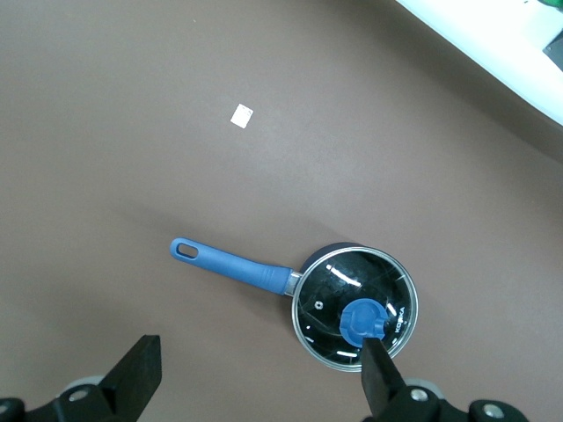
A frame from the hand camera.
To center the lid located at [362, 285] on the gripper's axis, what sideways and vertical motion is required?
right: 12.2 cm and down: 6.7 cm
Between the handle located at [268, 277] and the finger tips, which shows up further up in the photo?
the handle located at [268, 277]
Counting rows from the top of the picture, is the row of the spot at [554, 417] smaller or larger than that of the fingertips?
larger
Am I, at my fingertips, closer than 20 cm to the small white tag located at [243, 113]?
no
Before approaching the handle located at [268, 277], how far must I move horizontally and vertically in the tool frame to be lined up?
left: 1.0 cm and down: 4.4 cm
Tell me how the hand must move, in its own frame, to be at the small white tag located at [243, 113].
left: 5.3 cm, up: 18.5 cm and forward: 37.4 cm
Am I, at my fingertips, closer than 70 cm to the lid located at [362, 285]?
yes
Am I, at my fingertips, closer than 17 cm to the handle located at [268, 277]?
no
